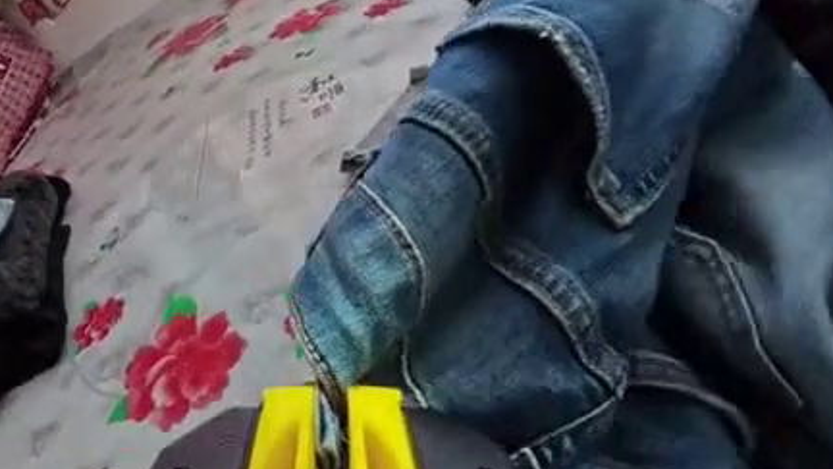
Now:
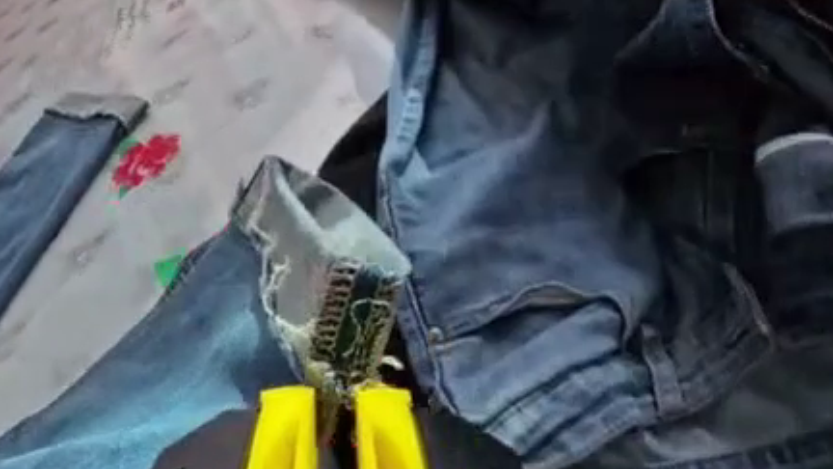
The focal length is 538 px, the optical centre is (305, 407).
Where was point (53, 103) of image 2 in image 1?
[184, 219]
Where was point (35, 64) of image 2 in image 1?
[156, 168]
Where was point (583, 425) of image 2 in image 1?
out of view
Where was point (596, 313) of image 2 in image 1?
out of view
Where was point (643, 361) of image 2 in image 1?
out of view
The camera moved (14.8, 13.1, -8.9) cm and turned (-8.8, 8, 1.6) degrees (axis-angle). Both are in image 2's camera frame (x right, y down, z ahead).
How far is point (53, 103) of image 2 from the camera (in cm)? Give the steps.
Match in image 1: (184, 219)
Lens distortion: too large to triangulate
Depth by eye ≈ 81.9 cm
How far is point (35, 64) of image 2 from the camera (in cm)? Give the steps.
Match in image 1: (156, 168)
Lens distortion: too large to triangulate
Depth by eye ≈ 93.7 cm
